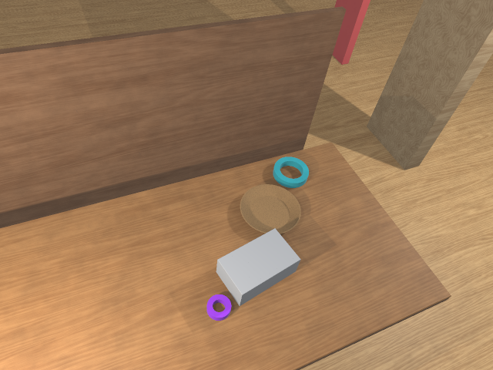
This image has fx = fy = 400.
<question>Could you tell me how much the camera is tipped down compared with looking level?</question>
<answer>50°</answer>
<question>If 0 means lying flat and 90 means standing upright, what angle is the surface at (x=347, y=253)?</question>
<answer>0°</answer>
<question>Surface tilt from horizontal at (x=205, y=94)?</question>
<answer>90°</answer>
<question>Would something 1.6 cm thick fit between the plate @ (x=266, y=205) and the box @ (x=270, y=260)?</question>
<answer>no</answer>
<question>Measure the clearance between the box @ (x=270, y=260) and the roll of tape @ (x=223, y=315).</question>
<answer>1.7 cm</answer>
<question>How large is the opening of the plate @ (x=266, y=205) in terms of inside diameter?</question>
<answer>17.5 cm</answer>
